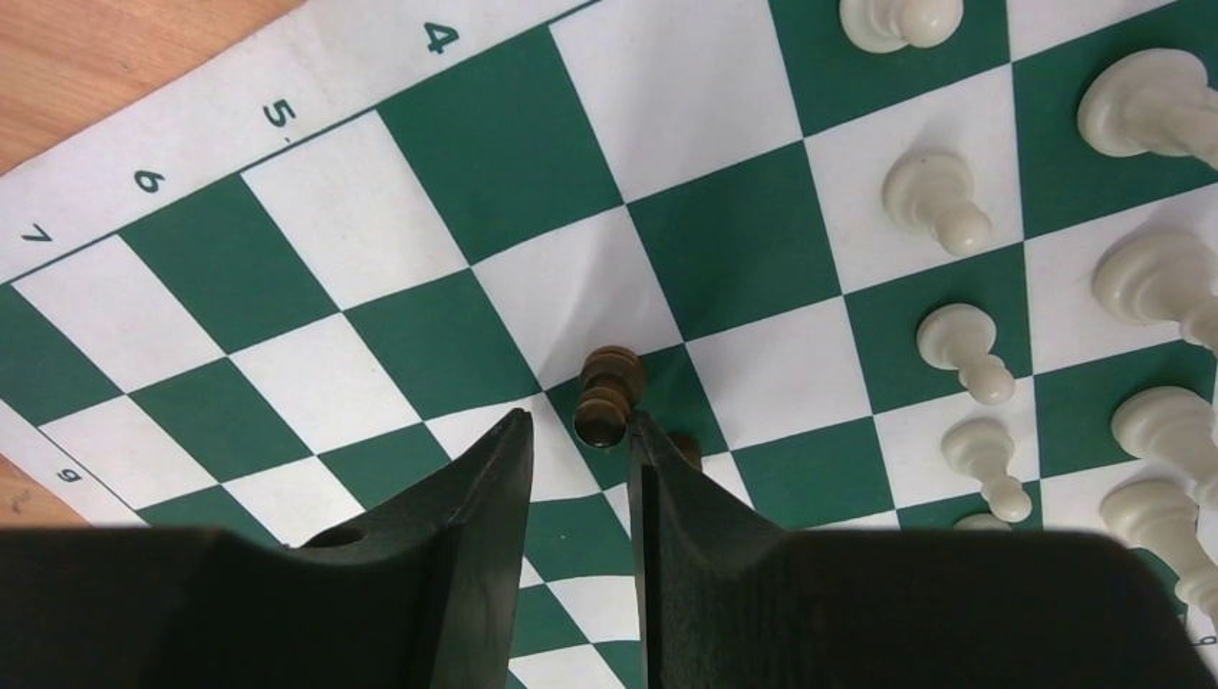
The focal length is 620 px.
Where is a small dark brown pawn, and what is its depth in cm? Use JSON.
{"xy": [615, 373], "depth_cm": 14.4}
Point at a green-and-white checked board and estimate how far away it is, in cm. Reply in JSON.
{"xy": [332, 251], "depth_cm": 14.0}
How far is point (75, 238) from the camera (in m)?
0.14
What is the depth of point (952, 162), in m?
0.12
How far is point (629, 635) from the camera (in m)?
0.22
